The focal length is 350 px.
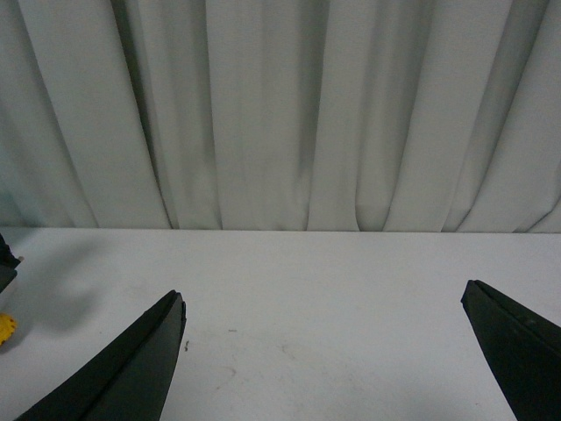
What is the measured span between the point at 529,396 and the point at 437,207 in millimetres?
500

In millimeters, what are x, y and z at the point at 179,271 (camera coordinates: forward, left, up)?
(507, 148, -82)

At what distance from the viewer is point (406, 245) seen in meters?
0.557

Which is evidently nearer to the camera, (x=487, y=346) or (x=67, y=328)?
(x=487, y=346)

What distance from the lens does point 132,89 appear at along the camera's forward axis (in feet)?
1.516

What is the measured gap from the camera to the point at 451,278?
489 millimetres

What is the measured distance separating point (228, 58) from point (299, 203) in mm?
236

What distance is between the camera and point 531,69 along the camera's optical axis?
41.8 cm

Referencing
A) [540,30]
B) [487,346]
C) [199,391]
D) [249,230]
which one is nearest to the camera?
[487,346]

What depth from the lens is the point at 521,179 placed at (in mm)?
498

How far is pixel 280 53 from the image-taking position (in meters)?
0.419

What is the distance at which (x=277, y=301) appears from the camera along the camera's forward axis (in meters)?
0.456

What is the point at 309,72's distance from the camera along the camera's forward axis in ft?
1.442

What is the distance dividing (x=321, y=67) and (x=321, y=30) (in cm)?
4.2

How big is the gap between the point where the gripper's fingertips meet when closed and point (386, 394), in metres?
0.306

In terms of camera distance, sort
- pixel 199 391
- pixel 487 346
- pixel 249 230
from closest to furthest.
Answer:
1. pixel 487 346
2. pixel 199 391
3. pixel 249 230

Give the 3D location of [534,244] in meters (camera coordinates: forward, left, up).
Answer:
(0.556, -0.408, -0.048)

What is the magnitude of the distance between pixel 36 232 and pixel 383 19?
0.628 meters

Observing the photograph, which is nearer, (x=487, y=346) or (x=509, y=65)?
(x=487, y=346)

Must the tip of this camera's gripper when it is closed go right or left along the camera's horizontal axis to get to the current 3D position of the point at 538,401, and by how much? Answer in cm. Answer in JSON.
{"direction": "right", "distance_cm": 4.6}

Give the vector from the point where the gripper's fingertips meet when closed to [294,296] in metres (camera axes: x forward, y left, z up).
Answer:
(0.363, -0.011, -0.085)

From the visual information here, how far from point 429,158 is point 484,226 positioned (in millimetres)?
180

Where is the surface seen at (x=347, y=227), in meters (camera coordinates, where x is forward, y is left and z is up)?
(0.578, -0.110, -0.021)

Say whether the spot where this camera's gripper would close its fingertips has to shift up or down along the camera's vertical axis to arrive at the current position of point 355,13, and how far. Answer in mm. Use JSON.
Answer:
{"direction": "up", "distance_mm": 244}

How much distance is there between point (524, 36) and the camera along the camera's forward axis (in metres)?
0.409

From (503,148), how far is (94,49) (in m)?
0.547

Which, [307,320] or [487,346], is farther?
[307,320]
